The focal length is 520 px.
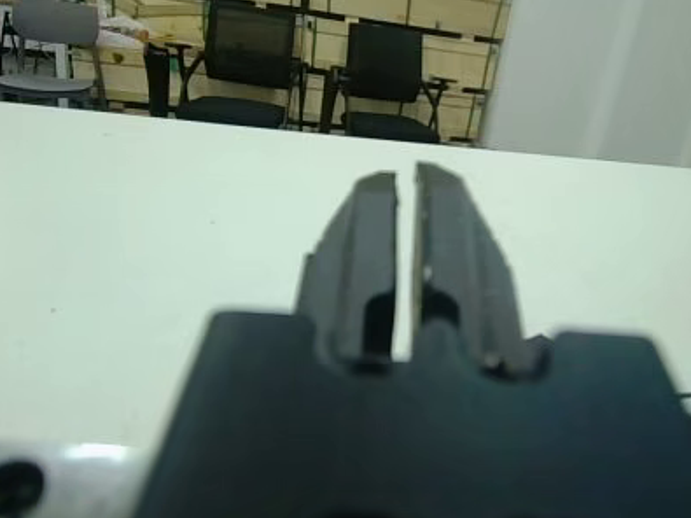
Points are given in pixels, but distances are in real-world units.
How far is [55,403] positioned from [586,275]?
1.111 ft

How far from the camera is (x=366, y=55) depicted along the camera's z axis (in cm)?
272.9

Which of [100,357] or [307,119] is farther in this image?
[307,119]

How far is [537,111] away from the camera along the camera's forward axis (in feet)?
9.973

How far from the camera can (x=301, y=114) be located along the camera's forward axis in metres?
3.062

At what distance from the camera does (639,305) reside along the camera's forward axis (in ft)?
1.123

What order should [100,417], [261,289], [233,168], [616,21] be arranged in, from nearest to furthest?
[100,417] < [261,289] < [233,168] < [616,21]

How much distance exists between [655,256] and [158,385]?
406 millimetres

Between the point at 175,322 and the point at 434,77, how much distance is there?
322.4 centimetres

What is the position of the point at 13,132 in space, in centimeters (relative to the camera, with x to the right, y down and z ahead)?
(-31.5, -12.2, 52.0)

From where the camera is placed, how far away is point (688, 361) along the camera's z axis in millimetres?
283

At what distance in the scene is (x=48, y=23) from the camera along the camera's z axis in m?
2.554

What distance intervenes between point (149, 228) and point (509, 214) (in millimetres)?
316

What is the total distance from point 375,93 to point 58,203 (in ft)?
8.597

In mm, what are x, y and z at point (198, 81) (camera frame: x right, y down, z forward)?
(-777, -946, 2787)

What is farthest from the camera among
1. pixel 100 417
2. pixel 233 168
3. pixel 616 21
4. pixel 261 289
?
pixel 616 21

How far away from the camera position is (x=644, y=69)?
285.2 centimetres

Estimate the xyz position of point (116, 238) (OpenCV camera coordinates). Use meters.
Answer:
(-0.142, -0.013, 0.340)

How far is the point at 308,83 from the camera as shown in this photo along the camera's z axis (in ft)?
9.838

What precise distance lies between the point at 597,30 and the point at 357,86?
1.454m

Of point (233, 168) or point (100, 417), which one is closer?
point (100, 417)

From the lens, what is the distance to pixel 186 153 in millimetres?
520

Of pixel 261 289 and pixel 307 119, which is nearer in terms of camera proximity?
pixel 261 289
